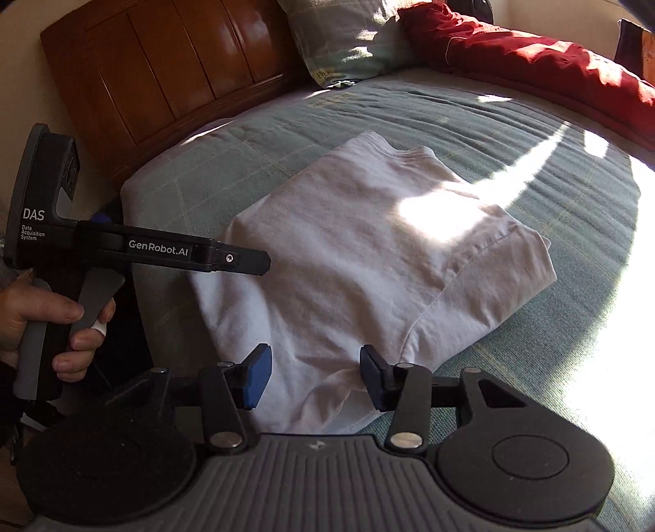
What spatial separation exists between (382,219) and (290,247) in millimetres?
80

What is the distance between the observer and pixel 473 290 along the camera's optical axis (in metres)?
0.18

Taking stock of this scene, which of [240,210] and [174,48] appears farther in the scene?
[174,48]

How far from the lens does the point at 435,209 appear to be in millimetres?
241

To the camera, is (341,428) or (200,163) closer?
(341,428)

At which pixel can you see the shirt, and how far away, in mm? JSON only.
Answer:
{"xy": [368, 254], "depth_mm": 223}

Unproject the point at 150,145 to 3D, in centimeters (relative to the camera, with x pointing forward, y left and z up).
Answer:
(66.9, 44.3, 36.6)

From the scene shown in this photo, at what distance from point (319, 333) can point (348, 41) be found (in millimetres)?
851

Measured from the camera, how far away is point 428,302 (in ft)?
0.60

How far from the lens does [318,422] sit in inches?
5.90

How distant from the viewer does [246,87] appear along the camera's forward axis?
28.53 inches

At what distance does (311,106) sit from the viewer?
23.78 inches

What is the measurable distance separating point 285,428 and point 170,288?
208 mm

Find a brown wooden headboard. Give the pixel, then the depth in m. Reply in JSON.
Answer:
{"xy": [163, 73], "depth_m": 0.585}

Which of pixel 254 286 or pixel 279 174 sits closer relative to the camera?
pixel 254 286

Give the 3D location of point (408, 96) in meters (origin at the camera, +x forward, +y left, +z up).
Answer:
(0.546, -0.195, 0.398)

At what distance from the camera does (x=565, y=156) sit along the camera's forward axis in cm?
30.0

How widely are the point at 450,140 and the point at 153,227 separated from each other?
17.41 inches

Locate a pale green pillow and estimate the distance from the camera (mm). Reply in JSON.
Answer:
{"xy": [348, 37], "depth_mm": 651}

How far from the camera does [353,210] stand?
0.26 m
